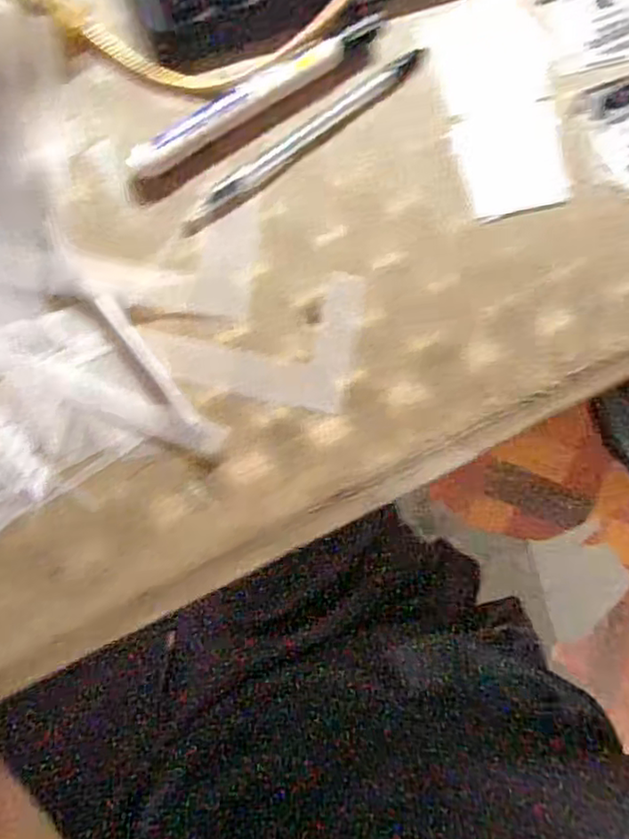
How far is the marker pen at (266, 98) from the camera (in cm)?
30.5
